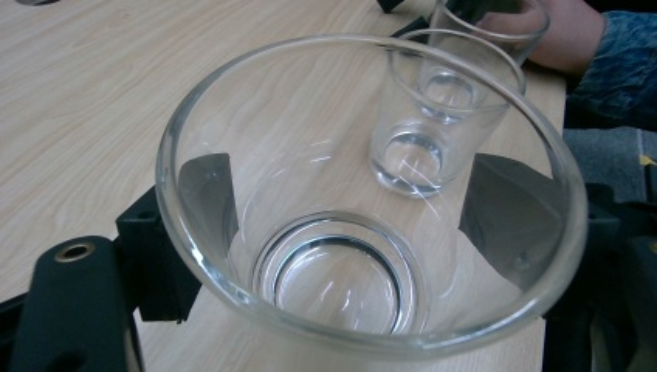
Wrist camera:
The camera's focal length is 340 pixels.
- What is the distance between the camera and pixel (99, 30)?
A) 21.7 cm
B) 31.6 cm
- B
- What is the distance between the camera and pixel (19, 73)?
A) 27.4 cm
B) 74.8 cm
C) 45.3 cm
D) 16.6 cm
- A
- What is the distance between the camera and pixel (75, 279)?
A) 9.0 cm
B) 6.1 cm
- B
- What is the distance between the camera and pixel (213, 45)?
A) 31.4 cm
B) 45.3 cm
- A
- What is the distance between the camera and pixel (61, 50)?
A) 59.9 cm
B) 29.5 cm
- B
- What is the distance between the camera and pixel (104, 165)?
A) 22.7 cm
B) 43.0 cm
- A
